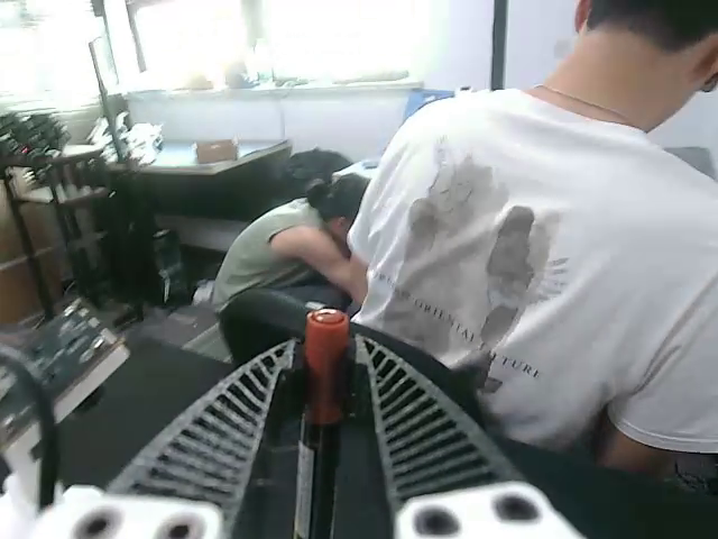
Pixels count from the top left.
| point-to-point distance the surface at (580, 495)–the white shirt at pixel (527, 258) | 22.1 centimetres |
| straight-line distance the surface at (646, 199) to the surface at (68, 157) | 254.4 centimetres |
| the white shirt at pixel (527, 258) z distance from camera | 51.0 centimetres |
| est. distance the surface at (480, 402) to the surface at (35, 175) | 264.8 centimetres |
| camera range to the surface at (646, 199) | 45.9 centimetres |
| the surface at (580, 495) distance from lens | 46.2 centimetres |
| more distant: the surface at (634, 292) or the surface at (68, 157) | The surface at (68, 157) |
